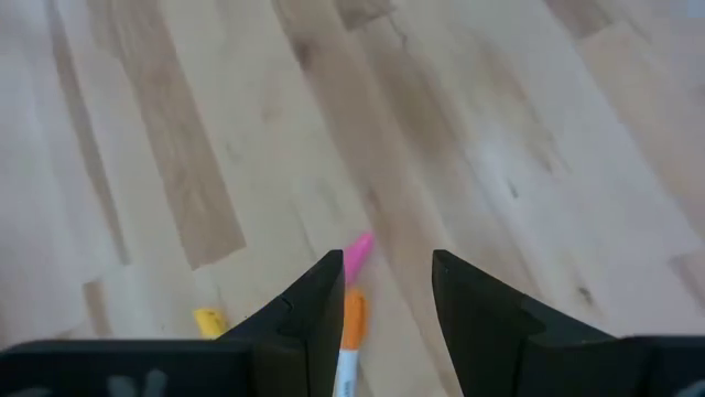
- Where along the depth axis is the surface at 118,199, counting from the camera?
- About 27.9 centimetres
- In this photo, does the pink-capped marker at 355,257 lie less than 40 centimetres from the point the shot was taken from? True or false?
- True
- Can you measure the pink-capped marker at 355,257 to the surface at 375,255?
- About 1.7 centimetres
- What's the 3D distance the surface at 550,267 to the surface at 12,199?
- About 41.6 centimetres
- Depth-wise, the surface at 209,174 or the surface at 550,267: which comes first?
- The surface at 550,267
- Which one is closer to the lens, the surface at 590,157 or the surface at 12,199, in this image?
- The surface at 590,157
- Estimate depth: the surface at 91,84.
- About 30.0 centimetres
